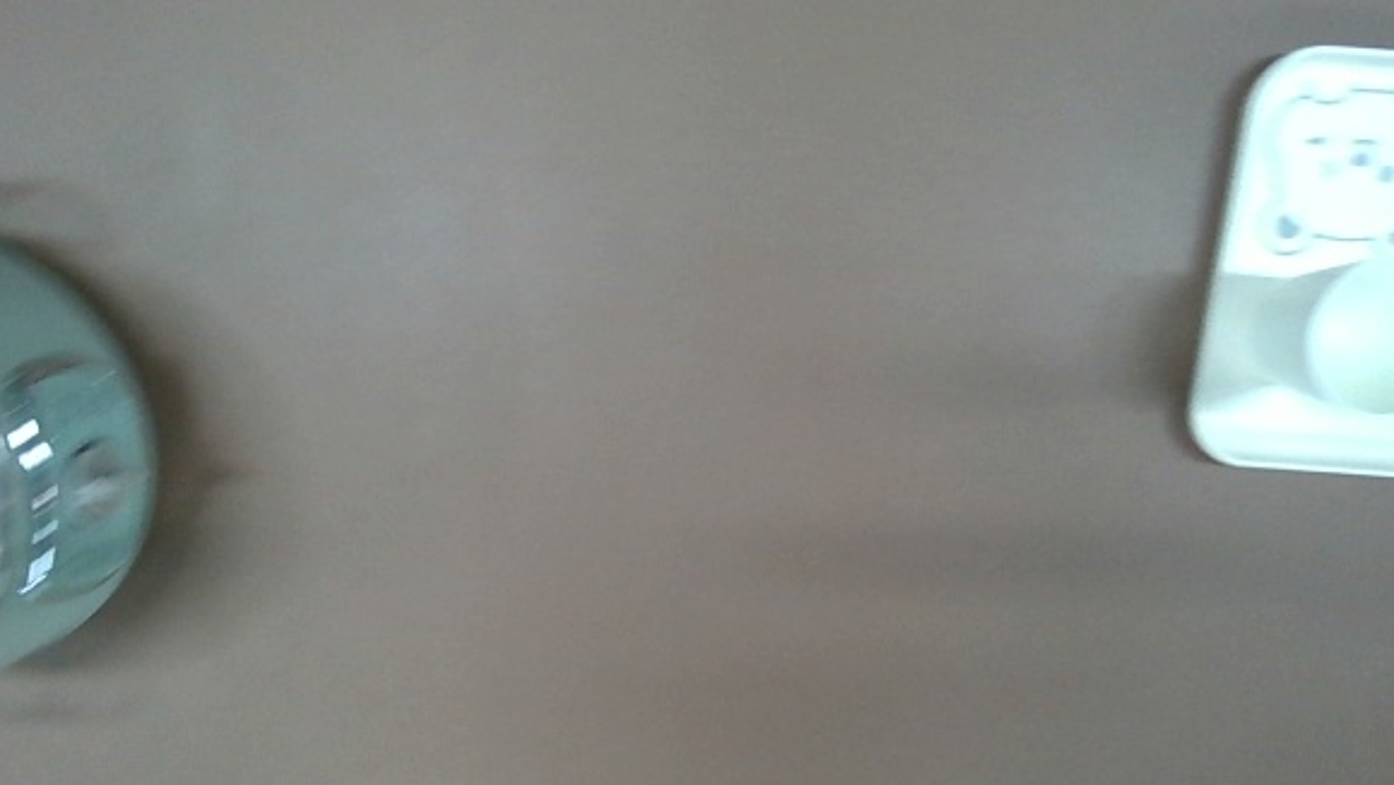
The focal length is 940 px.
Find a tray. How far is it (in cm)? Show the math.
Location: (1279, 266)
Edges: (1312, 46), (1312, 470)
Span in pixels = 470 − 46 = 424 px
Physical span ≈ 22.6 cm
Distance from the camera = focal length × physical span ÷ span in pixels = 940 × 22.6 ÷ 424 = 50.1 cm
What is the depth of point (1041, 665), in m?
0.563
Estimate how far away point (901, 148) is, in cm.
50.4
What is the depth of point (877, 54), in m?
0.494
